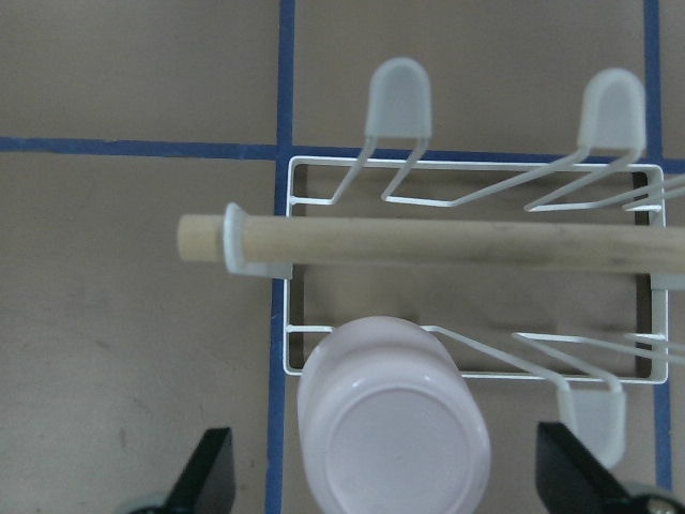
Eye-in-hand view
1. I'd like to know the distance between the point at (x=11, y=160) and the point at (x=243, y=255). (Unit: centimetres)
The Euclidean distance from the point at (x=11, y=160) to the point at (x=243, y=255) measures 26.5 cm.
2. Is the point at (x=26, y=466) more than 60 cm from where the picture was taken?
No
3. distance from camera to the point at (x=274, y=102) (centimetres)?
The point at (x=274, y=102) has a depth from the camera of 31.8 cm.
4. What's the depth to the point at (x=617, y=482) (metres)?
From the lens, the point at (x=617, y=482) is about 0.111 m away.
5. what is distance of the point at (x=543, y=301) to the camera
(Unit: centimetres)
The point at (x=543, y=301) lies at roughly 30.8 cm from the camera.
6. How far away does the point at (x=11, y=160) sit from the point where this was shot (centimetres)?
The camera is separated from the point at (x=11, y=160) by 31.5 cm.
